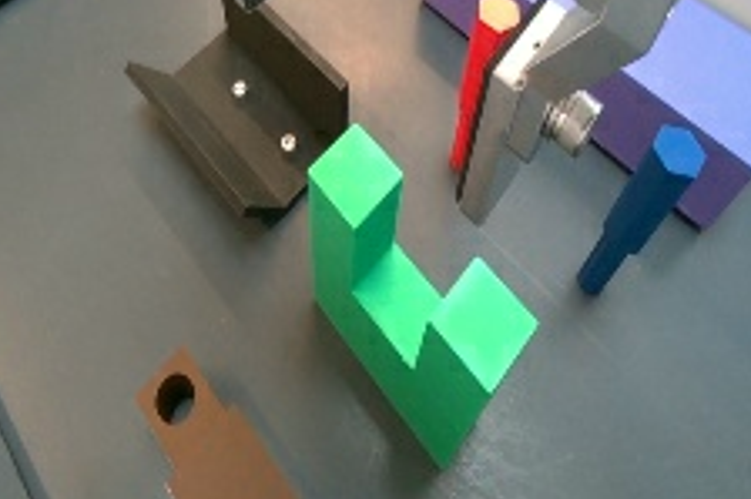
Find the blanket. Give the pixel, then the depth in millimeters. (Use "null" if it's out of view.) null
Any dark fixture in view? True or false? true
